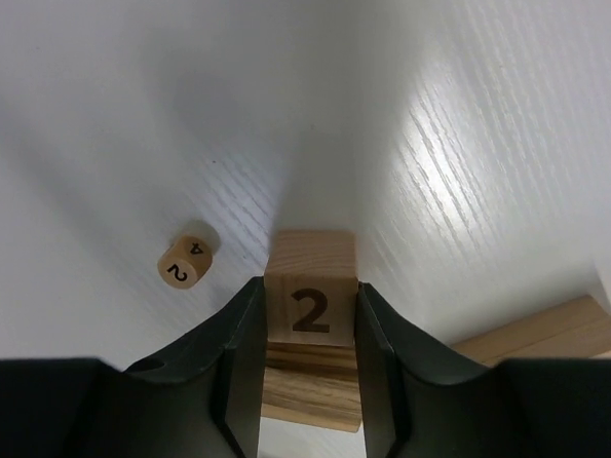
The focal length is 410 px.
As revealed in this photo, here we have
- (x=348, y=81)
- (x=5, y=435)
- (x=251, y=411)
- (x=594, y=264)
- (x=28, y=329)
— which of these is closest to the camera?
(x=5, y=435)

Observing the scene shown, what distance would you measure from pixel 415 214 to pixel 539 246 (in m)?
0.050

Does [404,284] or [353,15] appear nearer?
[353,15]

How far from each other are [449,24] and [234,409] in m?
0.118

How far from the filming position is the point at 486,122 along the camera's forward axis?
0.130 metres

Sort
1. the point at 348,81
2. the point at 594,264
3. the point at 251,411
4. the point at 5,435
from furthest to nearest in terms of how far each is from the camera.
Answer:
the point at 594,264
the point at 348,81
the point at 251,411
the point at 5,435

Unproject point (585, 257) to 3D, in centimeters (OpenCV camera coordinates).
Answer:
(10.7, 1.1, 14.9)

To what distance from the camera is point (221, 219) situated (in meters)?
0.155

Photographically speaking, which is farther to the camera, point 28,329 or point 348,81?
point 28,329

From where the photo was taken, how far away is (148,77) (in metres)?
0.133

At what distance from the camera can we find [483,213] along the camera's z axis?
0.145 meters

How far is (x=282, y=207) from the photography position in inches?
5.94

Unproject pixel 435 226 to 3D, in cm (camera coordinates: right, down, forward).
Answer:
(4.9, -0.1, 14.9)

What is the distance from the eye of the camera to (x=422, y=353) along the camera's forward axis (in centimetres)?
7.9

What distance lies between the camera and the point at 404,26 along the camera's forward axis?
0.119m

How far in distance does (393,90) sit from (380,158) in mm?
23

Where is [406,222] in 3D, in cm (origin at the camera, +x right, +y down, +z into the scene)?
(3.7, -0.2, 14.9)

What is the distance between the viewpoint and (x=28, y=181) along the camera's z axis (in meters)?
0.155

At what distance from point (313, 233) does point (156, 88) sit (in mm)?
73

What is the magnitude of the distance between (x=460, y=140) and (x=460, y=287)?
0.198 feet

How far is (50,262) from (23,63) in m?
0.080

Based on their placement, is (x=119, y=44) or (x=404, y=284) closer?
(x=119, y=44)

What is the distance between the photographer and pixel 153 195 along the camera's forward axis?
153mm
